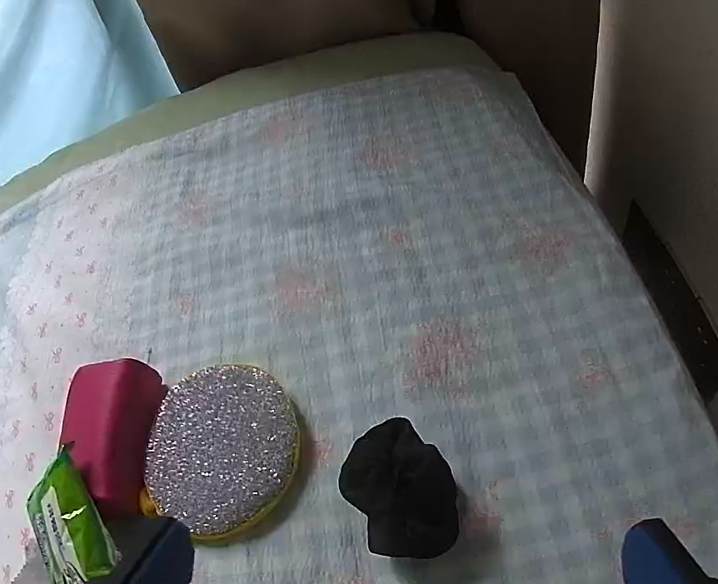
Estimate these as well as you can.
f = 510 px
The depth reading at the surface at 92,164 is 550 mm.
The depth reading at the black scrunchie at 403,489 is 212 mm.
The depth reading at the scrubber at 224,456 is 277 mm.
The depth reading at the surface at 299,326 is 341 mm.
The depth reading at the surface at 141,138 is 564 mm.
